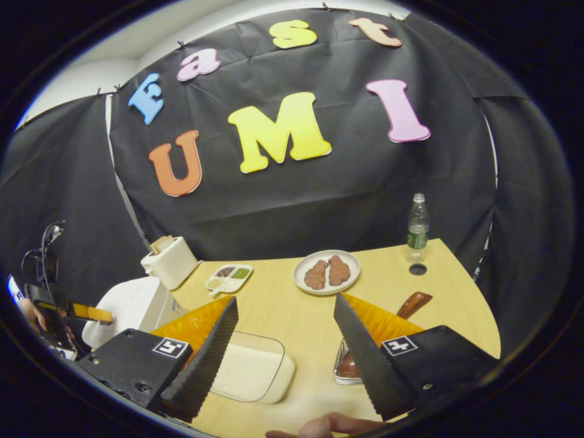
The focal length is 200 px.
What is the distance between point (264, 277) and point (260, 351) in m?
0.317

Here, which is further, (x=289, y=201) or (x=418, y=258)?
(x=289, y=201)

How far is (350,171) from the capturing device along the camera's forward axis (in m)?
0.650

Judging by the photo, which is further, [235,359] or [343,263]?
[343,263]

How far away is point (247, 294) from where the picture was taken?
53.4cm

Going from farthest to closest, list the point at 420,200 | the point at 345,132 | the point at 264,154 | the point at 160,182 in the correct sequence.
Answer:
the point at 160,182
the point at 264,154
the point at 345,132
the point at 420,200

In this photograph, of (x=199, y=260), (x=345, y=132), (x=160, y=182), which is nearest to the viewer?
(x=345, y=132)

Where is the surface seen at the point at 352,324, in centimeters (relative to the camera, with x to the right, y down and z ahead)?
(3.9, 7.6, 10.3)

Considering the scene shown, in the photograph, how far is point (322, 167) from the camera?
26.26 inches

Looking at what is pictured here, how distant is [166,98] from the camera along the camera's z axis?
2.058 ft

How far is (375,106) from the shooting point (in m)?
0.556

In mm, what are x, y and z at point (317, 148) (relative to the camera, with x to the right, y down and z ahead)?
(94, -287, 653)

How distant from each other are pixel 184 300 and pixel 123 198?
73.8cm

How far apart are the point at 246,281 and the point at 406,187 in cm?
67.5

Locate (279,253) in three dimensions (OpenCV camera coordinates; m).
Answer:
(-0.051, 0.162, 0.797)

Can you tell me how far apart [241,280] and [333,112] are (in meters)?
0.738

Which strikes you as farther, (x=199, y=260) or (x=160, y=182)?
(x=199, y=260)

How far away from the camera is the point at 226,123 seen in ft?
2.195

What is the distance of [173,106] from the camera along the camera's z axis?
2.113 ft

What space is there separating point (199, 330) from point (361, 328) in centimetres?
9.3

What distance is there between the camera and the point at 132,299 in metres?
0.308

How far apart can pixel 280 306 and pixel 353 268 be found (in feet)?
0.776

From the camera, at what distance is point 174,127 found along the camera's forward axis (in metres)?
0.685
